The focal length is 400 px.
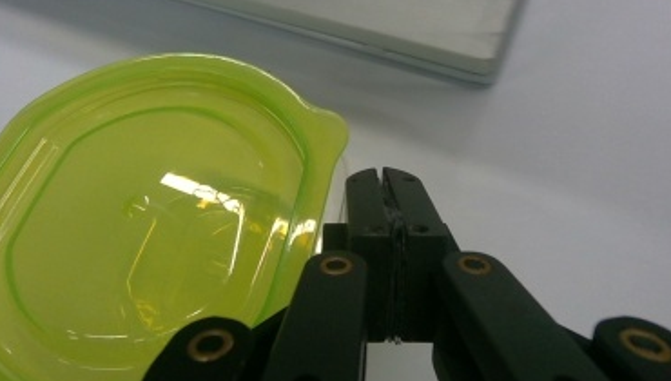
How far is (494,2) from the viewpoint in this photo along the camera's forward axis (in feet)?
0.61

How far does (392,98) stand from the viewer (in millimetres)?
188

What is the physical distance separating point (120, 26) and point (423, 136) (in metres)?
0.19

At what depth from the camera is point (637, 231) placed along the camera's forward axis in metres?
0.15

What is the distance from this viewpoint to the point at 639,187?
155 mm

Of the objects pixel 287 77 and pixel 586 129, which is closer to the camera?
pixel 586 129

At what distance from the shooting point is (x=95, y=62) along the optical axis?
0.734ft

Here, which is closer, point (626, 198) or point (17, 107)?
point (626, 198)

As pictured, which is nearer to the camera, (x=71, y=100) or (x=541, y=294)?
(x=541, y=294)

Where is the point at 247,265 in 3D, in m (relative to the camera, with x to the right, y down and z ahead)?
(-0.034, 0.029, 0.156)

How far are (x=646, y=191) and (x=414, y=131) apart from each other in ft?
0.32

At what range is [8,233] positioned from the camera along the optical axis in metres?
0.17

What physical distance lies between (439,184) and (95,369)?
13.8cm

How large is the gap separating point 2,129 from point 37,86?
0.097 feet

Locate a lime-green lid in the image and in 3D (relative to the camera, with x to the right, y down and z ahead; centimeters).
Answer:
(144, 225), at (-8.2, 1.5, 17.1)

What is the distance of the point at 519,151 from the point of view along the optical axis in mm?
168

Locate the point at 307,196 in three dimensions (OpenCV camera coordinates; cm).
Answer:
(-1.2, 0.3, 16.9)

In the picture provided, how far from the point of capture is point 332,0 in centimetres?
19.9
